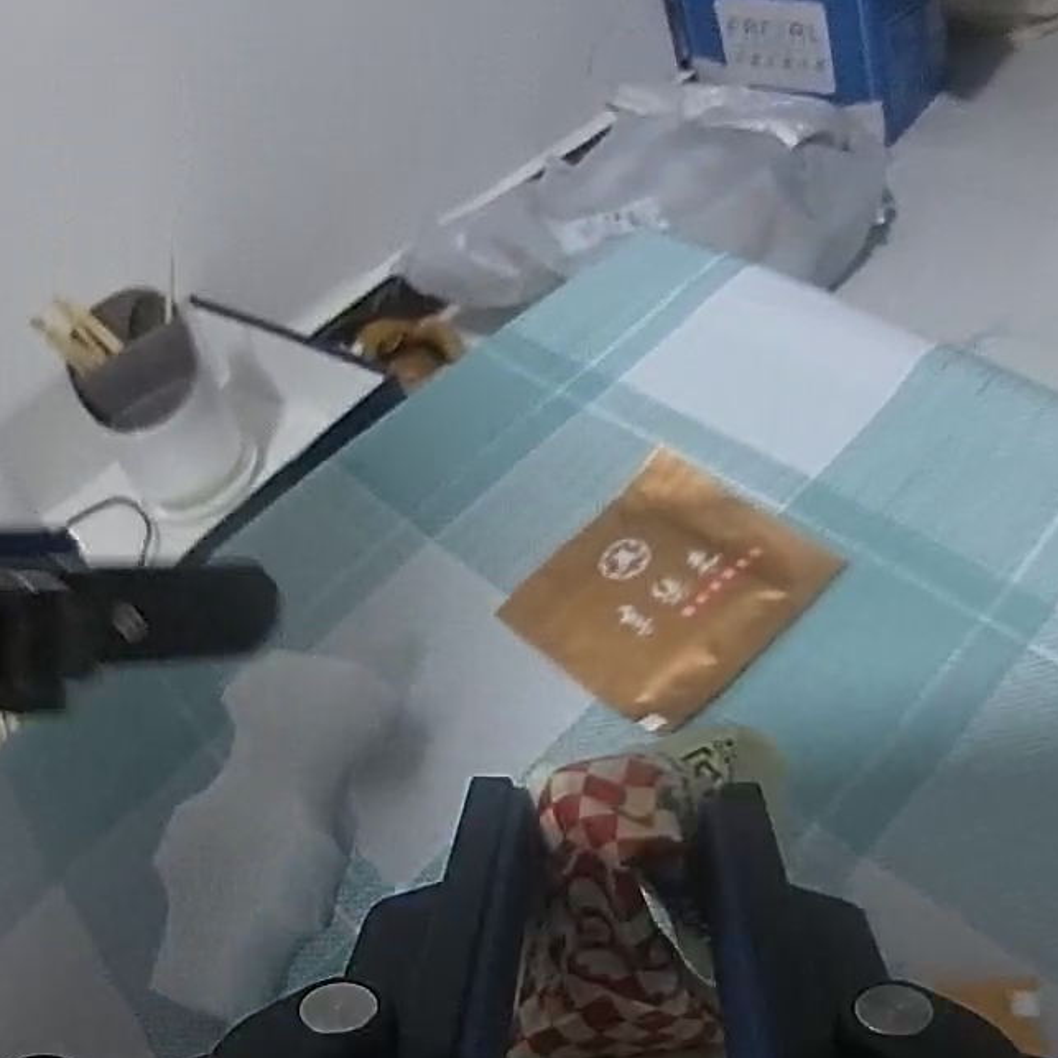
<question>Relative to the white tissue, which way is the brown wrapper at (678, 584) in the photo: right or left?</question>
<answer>right</answer>
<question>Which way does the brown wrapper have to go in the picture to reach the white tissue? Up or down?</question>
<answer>down</answer>
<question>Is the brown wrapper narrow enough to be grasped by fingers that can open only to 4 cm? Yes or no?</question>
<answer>no</answer>
